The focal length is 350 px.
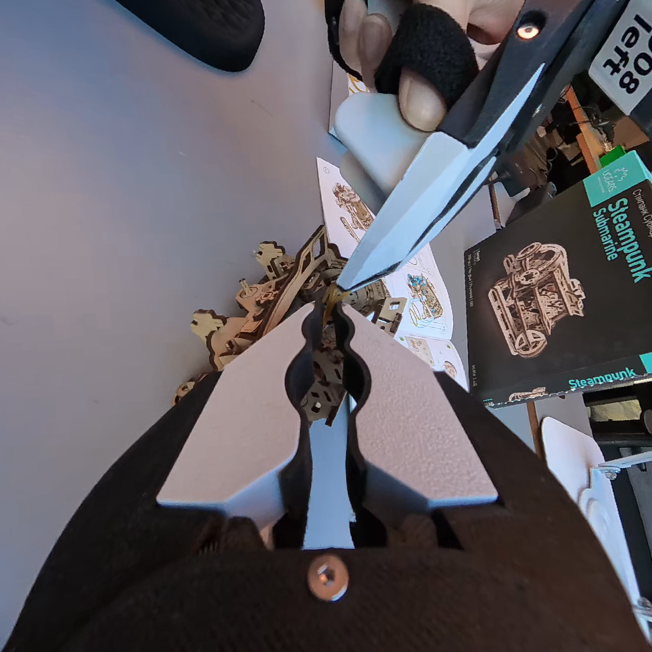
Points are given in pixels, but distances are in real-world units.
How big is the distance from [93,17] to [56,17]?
0.022 meters

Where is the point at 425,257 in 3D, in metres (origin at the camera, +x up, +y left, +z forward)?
(0.069, -0.102, 0.354)

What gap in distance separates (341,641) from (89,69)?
0.286 metres

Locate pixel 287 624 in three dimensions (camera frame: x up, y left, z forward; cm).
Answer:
(-3.9, 0.5, 4.5)

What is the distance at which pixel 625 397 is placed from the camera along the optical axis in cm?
161.5

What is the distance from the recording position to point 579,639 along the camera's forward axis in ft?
0.139

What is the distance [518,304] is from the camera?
324 millimetres

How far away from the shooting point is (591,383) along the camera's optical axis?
24.9 centimetres

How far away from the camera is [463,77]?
124mm

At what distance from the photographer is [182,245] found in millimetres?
205

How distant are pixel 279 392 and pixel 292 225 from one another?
19.9 centimetres

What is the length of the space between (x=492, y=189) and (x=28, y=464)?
64.1 cm

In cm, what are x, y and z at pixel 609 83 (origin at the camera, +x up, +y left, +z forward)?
(11.2, -13.2, 16.1)

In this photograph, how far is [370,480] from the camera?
0.068 meters

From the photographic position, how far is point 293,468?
0.071 meters

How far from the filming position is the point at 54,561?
5.6cm

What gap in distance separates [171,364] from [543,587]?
17.0 centimetres

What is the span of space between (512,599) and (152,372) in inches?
6.58
